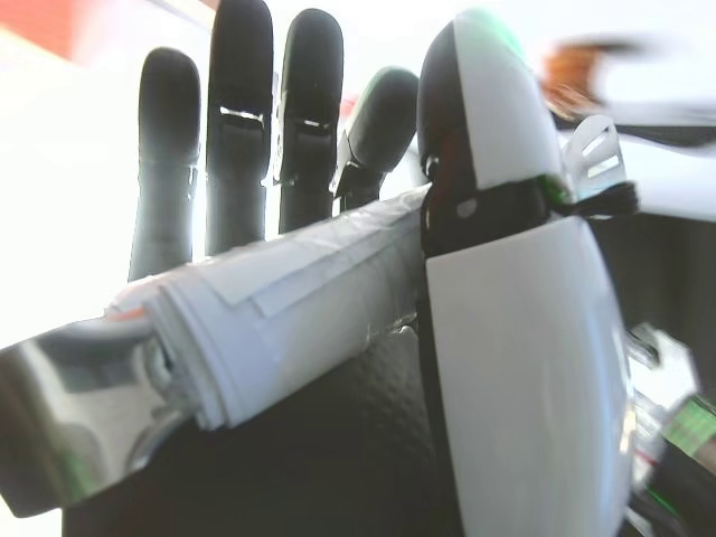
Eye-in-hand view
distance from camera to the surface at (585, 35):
21.3 cm
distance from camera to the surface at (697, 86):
22.9 cm
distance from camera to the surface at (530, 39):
23.1 cm
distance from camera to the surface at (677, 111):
26.4 cm
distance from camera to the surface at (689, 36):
18.8 cm
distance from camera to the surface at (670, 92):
24.4 cm
